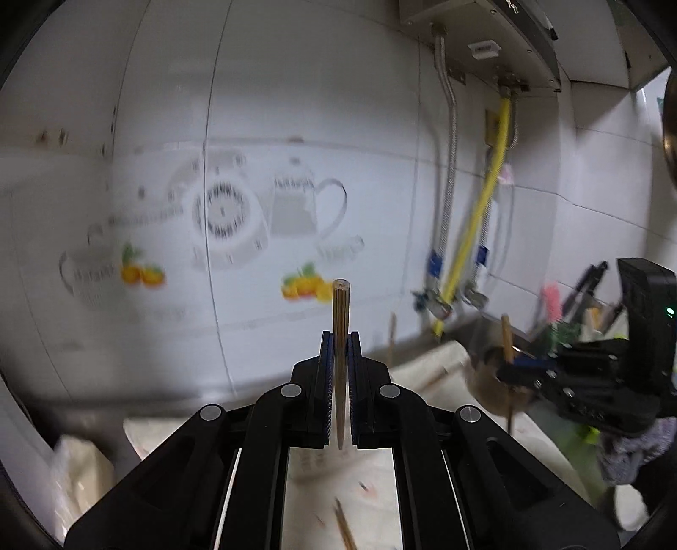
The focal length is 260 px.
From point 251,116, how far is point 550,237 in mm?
637

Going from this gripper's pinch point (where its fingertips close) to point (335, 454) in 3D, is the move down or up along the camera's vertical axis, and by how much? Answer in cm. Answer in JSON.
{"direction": "down", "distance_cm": 22.4}

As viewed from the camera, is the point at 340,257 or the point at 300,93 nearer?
the point at 300,93

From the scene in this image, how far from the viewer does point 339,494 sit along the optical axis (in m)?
0.29

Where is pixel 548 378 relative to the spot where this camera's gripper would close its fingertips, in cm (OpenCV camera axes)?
(15.6, 4.5, 0.8)

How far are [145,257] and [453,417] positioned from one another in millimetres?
338

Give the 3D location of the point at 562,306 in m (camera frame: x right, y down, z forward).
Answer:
(0.539, 0.082, 0.461)

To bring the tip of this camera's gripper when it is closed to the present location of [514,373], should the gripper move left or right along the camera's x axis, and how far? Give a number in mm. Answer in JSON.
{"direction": "right", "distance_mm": 140}

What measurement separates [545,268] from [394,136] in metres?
0.47

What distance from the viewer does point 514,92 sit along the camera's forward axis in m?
0.34

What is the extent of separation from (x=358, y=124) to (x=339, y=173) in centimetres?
8.0

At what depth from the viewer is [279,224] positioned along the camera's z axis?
1.081 ft

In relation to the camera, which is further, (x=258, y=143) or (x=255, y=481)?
(x=258, y=143)

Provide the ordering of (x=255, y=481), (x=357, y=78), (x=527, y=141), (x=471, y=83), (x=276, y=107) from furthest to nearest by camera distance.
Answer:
(x=527, y=141), (x=471, y=83), (x=357, y=78), (x=276, y=107), (x=255, y=481)

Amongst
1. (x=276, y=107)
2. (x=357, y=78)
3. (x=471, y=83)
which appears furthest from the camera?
(x=471, y=83)

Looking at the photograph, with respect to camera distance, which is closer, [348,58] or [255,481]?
[255,481]

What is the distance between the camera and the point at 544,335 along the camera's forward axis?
0.52 metres

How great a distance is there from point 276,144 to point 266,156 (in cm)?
2.0

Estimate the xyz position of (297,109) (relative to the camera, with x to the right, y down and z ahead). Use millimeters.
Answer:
(-56, -211, 285)

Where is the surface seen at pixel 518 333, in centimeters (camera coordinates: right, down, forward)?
(45.9, 15.5, 55.1)

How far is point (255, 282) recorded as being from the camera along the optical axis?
33.9cm

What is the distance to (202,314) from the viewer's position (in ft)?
1.03

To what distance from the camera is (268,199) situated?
31.0cm

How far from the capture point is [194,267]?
0.29 m

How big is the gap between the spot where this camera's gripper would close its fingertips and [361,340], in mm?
355

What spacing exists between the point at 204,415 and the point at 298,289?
0.31 meters

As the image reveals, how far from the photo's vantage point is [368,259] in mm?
417
